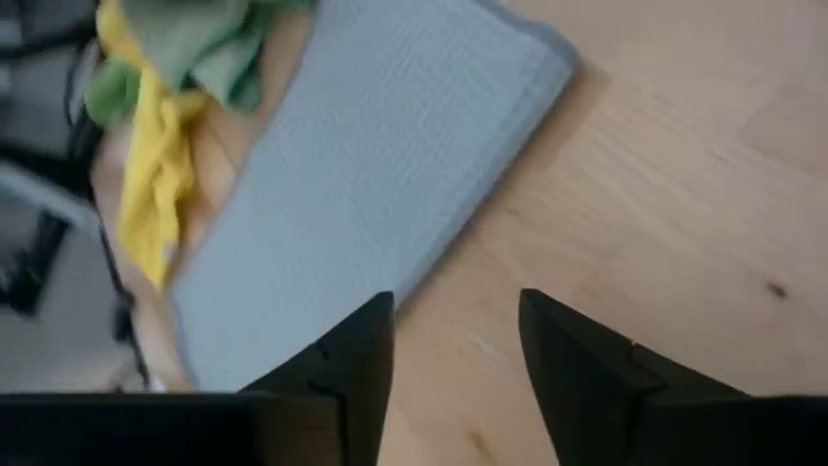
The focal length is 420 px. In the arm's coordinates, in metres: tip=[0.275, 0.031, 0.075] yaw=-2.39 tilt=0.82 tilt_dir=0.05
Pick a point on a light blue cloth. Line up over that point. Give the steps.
Light blue cloth: pixel (430, 82)
Where the gripper would land: (572, 300)
Offset right in the picture ≈ -0.074 m
Offset up in the picture ≈ 0.123 m
Picture right, in the arm's axes = (cos(yaw), sin(yaw)) = (cos(-2.39), sin(-2.39)) = (-0.731, -0.683)
Picture up, in the arm's axes = (-sin(yaw), cos(yaw)) = (0.683, -0.731)
Move = offset right × picture right + offset up × picture up = -0.074 × (-0.731, -0.683) + 0.123 × (0.683, -0.731) = (0.138, -0.039) m
New position = tip + move = (0.275, 0.031) + (0.138, -0.039) = (0.413, -0.008) m
Distance to move = √(0.138² + (-0.039)²) = 0.143 m
Lined up to begin with (within 0.02 m)? 0.143 ≥ 0.02, so no
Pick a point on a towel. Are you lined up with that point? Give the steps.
Towel: pixel (159, 179)
Where the gripper would land: (572, 300)
Offset right in the picture ≈ -0.391 m
Offset up in the picture ≈ 0.115 m
Picture right, in the arm's axes = (cos(yaw), sin(yaw)) = (cos(-2.39), sin(-2.39)) = (-0.731, -0.683)
Picture up, in the arm's axes = (-sin(yaw), cos(yaw)) = (0.683, -0.731)
Move = offset right × picture right + offset up × picture up = -0.391 × (-0.731, -0.683) + 0.115 × (0.683, -0.731) = (0.364, 0.183) m
New position = tip + move = (0.275, 0.031) + (0.364, 0.183) = (0.639, 0.214) m
Distance to move = √(0.364² + 0.183²) = 0.407 m
Lined up (within 0.02 m)? 0.407 ≥ 0.02, so no
